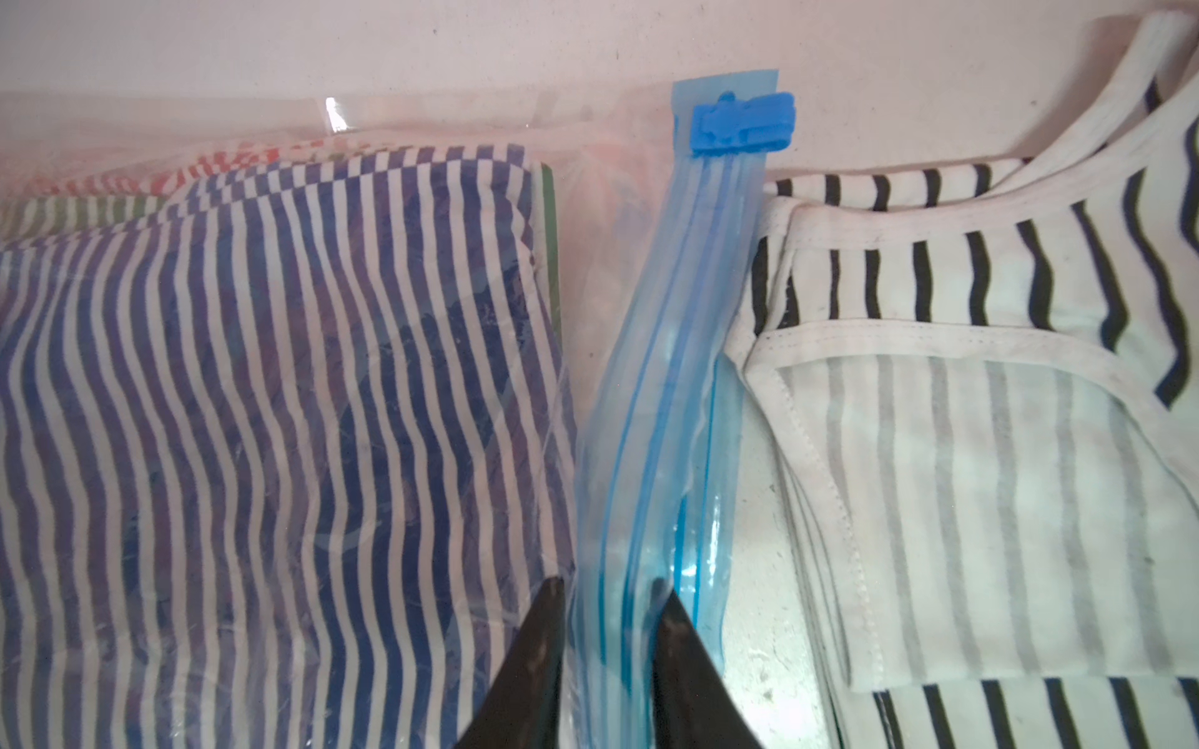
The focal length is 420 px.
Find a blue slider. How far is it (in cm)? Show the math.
Location: (744, 123)
Opposite edges: (692, 126), (794, 123)
Apparent size = sqrt((794 - 692)**2 + (126 - 123)**2) = 102 px
Actual size ~ 3.4 cm
Distance from the camera = focal length * actual size / apparent size = 420 * 3.4 / 102 = 14.0 cm
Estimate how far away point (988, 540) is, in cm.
13.2
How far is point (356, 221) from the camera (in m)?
0.135
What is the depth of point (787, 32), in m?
0.166
